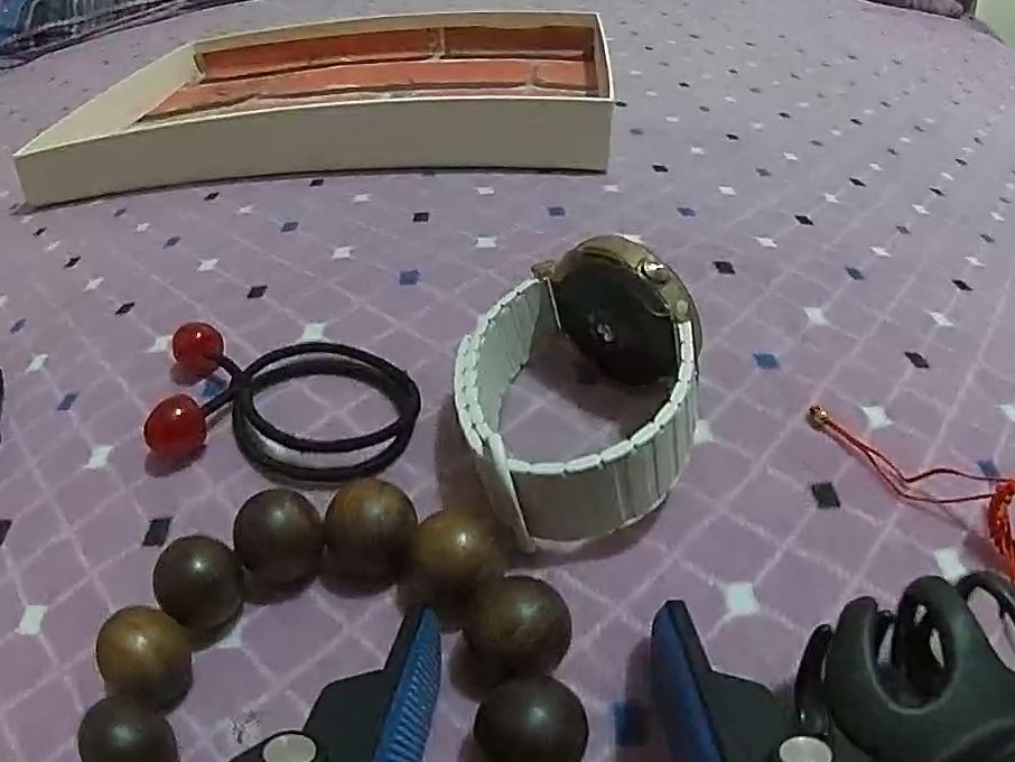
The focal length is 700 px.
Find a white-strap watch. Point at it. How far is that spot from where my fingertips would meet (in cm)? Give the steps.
Where the fingertips would meet: pixel (542, 644), depth ≈ 12.9 cm
White-strap watch: pixel (629, 314), depth ≈ 16.4 cm
Ahead = object depth - fingertip depth = 16.4 - 12.9 = 3.5 cm
Right of the fingertips ≈ 2.1 cm
Down from the fingertips ≈ -7.0 cm
Total distance = √(ahead² + right² + down²) = √(3.5² + 2.1² + (-7.0)²) = 8.1 cm
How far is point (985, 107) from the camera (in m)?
0.46
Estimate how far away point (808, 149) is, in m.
0.33
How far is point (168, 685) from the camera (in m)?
0.11
